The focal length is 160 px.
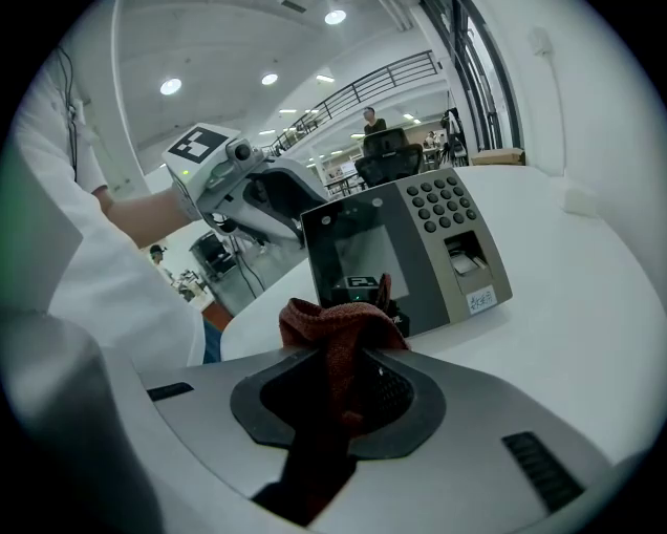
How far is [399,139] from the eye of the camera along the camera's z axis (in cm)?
89.1

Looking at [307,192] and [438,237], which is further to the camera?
[307,192]

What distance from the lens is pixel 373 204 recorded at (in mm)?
131

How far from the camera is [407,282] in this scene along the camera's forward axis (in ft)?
0.385

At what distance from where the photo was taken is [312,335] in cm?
9.6

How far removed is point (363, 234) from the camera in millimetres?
130

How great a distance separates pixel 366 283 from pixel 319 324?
0.167 feet

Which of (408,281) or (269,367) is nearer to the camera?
(269,367)

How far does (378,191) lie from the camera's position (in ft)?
0.434

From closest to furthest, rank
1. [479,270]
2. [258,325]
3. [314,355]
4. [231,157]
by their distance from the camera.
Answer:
1. [314,355]
2. [479,270]
3. [231,157]
4. [258,325]

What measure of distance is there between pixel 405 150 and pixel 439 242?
1244 mm

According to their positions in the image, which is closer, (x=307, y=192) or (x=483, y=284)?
(x=483, y=284)

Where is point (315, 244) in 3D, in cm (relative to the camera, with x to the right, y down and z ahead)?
(-1.6, -1.9, 13.6)

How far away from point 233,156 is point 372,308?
20.1cm

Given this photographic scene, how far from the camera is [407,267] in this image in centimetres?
11.9

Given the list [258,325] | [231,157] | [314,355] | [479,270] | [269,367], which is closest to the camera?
[269,367]

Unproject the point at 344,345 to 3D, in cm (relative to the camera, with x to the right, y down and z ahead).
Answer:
(0.7, 5.0, 9.5)

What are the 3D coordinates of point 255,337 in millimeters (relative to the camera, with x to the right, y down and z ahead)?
(-110, 98, 200)

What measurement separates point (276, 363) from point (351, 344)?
0.155 ft

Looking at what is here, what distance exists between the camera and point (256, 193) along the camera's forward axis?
6.62 inches

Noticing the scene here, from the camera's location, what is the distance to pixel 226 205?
0.458 ft

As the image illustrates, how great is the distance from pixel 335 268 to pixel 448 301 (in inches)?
3.83

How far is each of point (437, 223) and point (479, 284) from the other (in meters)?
0.064
